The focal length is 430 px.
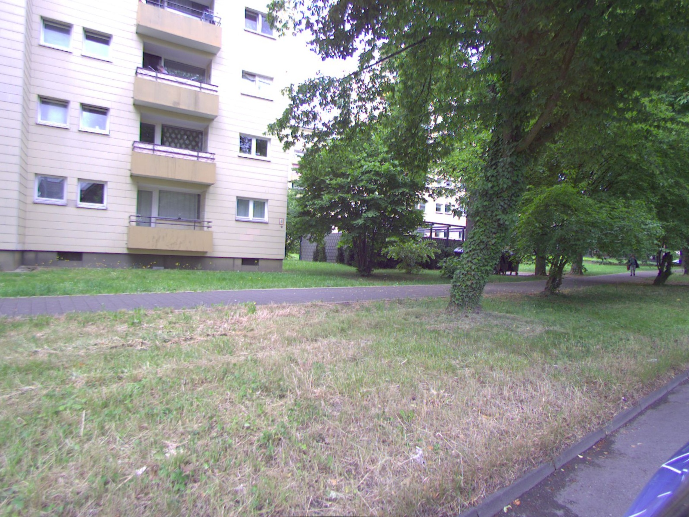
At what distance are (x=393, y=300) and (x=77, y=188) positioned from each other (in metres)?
12.5

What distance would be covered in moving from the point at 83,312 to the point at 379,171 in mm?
12196

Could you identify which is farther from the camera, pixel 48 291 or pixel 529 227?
pixel 529 227

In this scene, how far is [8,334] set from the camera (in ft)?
16.7

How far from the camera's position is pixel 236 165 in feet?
59.3

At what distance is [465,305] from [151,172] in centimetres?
1282

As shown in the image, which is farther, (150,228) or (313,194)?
(313,194)

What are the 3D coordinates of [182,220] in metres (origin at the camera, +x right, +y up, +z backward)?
(-6.83, 1.54, -17.75)

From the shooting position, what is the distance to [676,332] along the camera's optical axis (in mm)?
7426

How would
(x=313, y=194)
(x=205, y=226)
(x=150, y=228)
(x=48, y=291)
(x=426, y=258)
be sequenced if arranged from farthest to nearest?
1. (x=426, y=258)
2. (x=313, y=194)
3. (x=205, y=226)
4. (x=150, y=228)
5. (x=48, y=291)

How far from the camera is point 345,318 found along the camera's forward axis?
701cm

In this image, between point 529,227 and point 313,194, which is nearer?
point 529,227

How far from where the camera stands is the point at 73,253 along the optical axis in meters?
15.3

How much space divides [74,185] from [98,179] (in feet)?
2.66

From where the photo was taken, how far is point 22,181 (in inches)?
537

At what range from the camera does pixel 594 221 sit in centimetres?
1012

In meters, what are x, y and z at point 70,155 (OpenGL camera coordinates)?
(-9.79, 3.53, -14.98)

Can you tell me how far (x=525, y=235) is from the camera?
9.60 meters

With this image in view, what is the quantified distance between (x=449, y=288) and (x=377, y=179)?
8798 mm

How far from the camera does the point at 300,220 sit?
17690 millimetres

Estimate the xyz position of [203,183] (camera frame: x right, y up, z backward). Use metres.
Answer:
(-5.79, 2.98, -17.36)

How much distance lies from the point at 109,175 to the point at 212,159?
3818mm

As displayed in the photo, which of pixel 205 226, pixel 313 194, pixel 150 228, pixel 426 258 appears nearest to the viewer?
pixel 150 228
